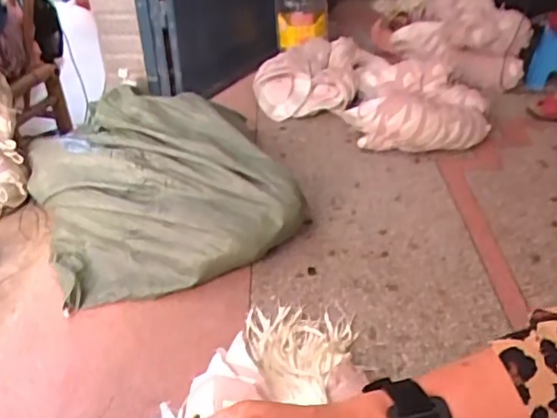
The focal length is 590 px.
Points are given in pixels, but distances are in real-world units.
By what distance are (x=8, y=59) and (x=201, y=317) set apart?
0.989m

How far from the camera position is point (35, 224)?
1.536 m

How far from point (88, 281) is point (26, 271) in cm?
19.2

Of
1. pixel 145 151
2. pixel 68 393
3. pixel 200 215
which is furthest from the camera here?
pixel 145 151

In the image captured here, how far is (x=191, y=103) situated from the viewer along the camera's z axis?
148.5 cm

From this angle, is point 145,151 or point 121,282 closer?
point 121,282

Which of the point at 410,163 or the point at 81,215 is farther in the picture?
the point at 410,163

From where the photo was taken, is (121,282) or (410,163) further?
(410,163)

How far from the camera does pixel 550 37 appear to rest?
2092 mm

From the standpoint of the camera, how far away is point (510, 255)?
1.381m

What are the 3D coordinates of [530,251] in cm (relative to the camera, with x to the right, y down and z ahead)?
(59.9, 10.1, 139.8)

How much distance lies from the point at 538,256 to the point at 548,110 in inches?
36.46

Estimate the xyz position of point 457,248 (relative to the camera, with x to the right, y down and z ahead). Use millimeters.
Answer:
(437, 97, 1433)

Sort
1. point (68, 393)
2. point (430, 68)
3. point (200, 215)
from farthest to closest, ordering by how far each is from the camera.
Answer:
point (430, 68) > point (200, 215) > point (68, 393)

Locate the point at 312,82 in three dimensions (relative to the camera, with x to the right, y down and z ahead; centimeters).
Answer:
(12.6, -46.9, 217.2)

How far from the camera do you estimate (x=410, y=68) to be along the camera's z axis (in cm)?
203.5

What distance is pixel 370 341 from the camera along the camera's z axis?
1.187 metres

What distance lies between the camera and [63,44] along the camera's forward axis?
1.942m

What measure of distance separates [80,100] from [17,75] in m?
0.278

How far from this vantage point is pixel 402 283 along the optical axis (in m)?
1.327

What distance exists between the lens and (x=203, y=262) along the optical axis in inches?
50.54

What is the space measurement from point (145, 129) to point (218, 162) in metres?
0.227

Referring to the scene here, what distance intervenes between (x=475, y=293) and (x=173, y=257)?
0.666m
